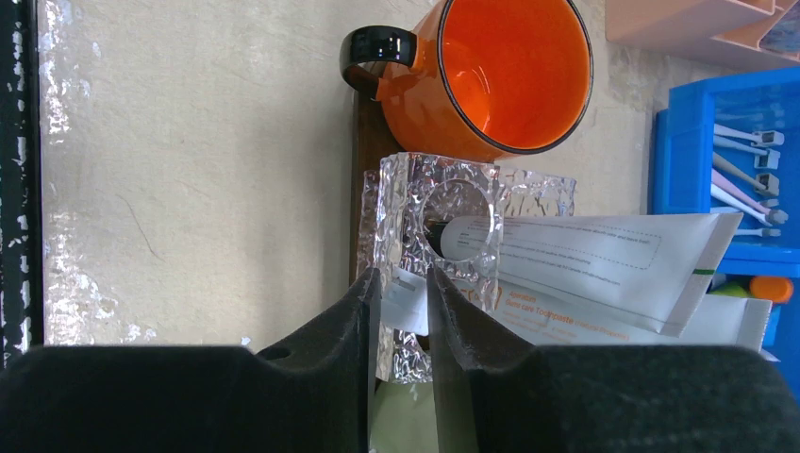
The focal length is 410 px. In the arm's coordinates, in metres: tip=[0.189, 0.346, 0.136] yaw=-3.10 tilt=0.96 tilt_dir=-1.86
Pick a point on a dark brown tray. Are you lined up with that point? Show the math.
Dark brown tray: pixel (364, 142)
Where the gripper would land if lowered straight down: (403, 274)
Offset right in the image: about 0.018 m (as if seen from straight overhead; perspective puts the point's pixel left of the landing spot)
Offset up in the image: about 0.068 m
Image right, in the arm's axes = (cos(yaw), sin(yaw)) = (cos(-3.10), sin(-3.10)) = (-0.999, -0.042)
Image up, in the arm's axes = (-sin(yaw), cos(yaw)) = (0.042, -0.999)
Move = offset right * image right + offset up * image up = 0.018 * (-0.999, -0.042) + 0.068 * (0.042, -0.999) = (-0.015, -0.069) m
Goal = tip + move = (0.189, 0.346) + (-0.015, -0.069) = (0.174, 0.277) m
Distance to move = sqrt((-0.015)^2 + (-0.069)^2) = 0.071 m
Lined up (within 0.02 m)? 0.071 >= 0.02, so no
